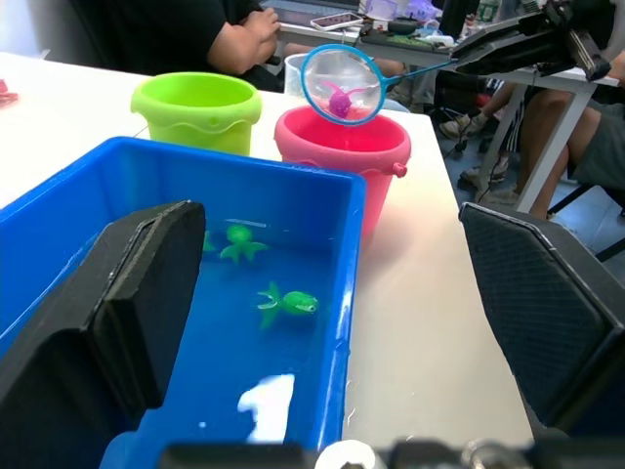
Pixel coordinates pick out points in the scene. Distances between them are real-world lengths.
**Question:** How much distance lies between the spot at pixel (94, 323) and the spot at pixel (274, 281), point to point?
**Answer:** Looks like 220 millimetres.

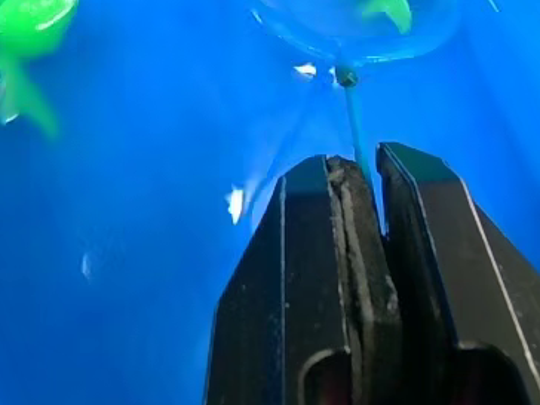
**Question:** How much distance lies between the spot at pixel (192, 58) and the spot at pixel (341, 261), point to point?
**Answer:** Looks like 111 millimetres.

